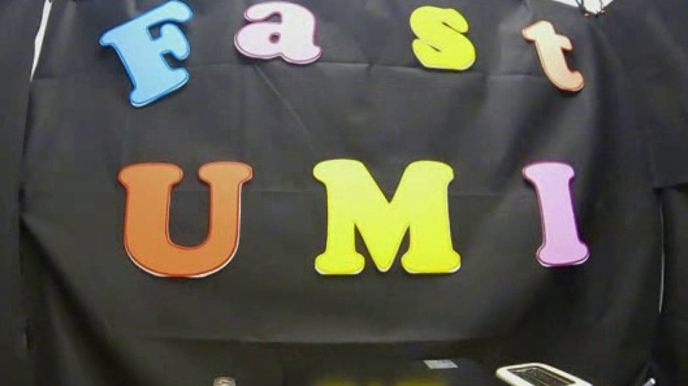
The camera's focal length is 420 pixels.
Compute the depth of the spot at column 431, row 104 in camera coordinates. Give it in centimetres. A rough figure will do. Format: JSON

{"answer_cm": 102}

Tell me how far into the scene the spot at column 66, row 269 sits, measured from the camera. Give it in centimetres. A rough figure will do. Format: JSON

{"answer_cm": 76}

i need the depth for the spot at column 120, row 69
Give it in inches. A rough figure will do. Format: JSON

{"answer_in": 36}

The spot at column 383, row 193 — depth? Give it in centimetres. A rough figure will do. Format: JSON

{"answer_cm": 93}

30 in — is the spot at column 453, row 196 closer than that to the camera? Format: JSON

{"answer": false}

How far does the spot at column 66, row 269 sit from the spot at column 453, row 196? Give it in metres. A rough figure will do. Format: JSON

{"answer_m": 0.90}

